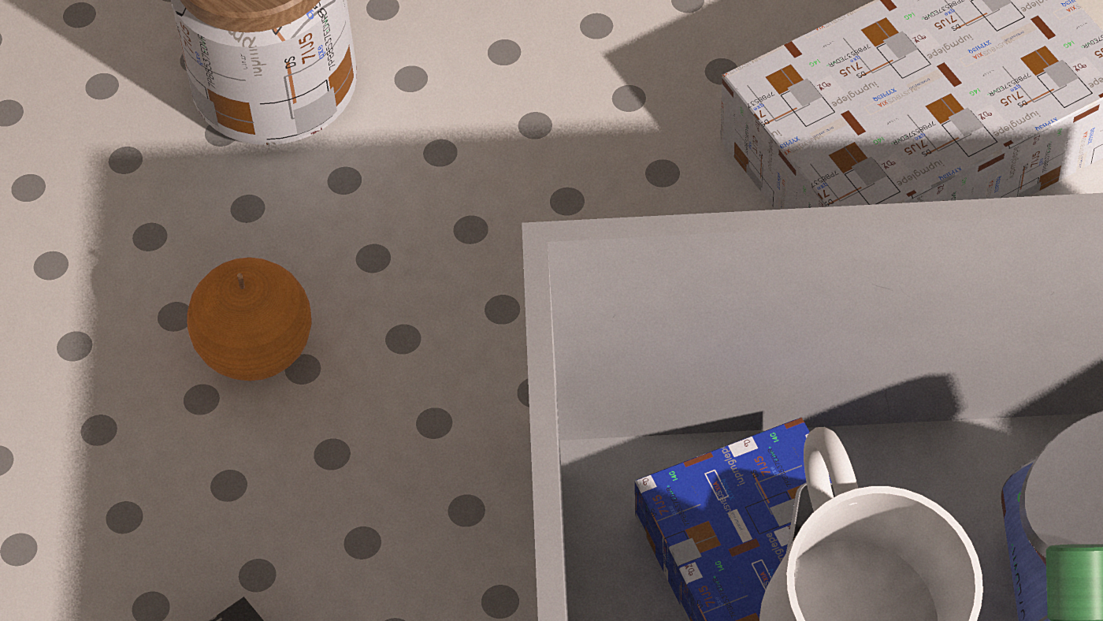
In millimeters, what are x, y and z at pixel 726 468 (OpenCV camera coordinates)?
(81, 73, 1326)

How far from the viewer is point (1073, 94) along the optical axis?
4.648 ft

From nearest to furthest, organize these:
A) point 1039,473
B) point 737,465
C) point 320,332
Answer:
point 1039,473
point 737,465
point 320,332

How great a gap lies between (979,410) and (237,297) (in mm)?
360

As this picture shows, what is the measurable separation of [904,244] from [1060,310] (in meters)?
0.095

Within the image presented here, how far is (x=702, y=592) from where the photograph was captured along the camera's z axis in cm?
129.1

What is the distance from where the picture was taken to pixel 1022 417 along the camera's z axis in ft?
4.516

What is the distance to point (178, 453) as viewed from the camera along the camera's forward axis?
4.544 ft

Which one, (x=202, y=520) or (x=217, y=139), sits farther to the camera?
(x=217, y=139)

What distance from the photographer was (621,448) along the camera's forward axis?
4.509ft

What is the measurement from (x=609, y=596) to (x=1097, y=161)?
354 mm

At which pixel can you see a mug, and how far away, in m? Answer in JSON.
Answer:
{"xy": [871, 552], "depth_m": 1.226}

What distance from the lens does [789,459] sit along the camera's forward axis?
4.357 feet

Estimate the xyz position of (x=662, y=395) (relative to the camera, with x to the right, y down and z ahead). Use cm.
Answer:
(5.3, 4.0, 134.8)

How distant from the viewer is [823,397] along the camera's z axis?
1355 mm

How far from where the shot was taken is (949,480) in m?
1.359

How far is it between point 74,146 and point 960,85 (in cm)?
45.9
